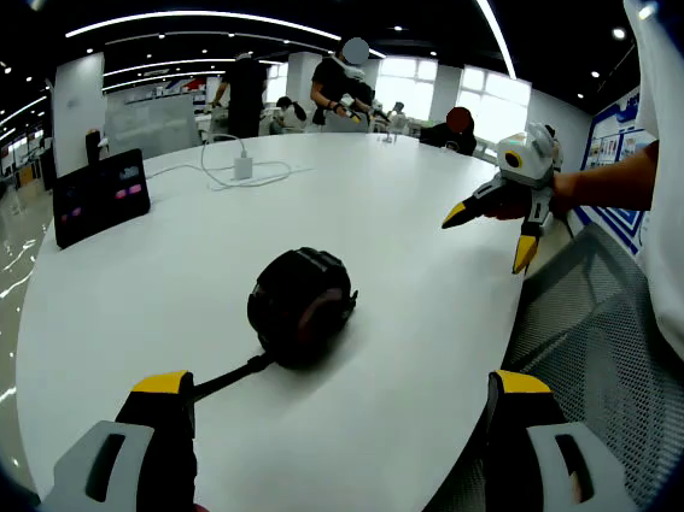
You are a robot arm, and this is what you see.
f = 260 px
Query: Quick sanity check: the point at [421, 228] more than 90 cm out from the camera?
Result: No
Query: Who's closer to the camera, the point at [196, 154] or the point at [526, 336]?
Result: point at [526, 336]
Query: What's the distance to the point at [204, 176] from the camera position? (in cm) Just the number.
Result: 58.6
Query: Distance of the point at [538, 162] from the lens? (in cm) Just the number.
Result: 23.4
